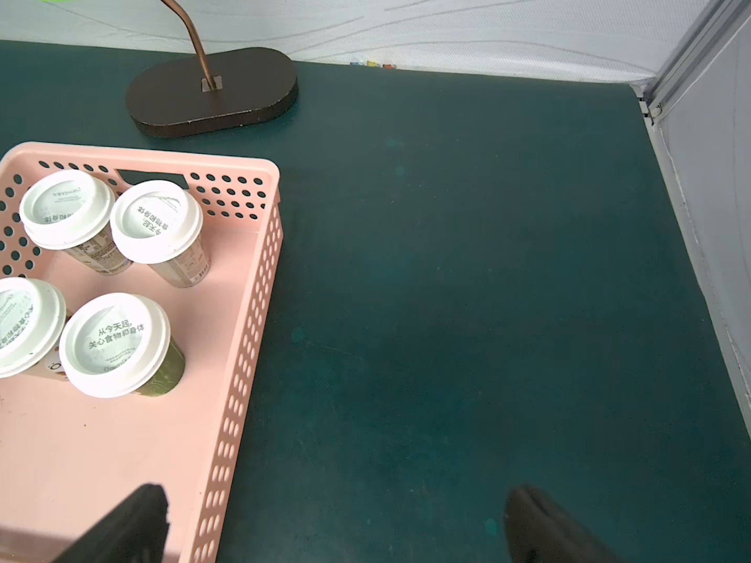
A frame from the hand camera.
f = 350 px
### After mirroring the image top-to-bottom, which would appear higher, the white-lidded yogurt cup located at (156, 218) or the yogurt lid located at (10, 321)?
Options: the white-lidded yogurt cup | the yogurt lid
the yogurt lid

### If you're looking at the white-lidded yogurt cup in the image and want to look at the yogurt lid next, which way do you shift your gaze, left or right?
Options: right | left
left

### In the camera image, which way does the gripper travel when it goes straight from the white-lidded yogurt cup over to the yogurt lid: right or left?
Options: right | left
left

